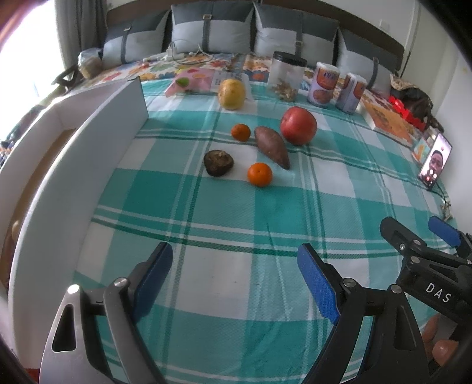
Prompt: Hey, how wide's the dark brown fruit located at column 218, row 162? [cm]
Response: Probably around 4.0 cm.

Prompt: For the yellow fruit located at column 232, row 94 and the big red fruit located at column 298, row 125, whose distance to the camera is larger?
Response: The yellow fruit.

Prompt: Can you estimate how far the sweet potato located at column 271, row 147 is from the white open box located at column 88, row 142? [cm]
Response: About 26.8 cm, straight-line.

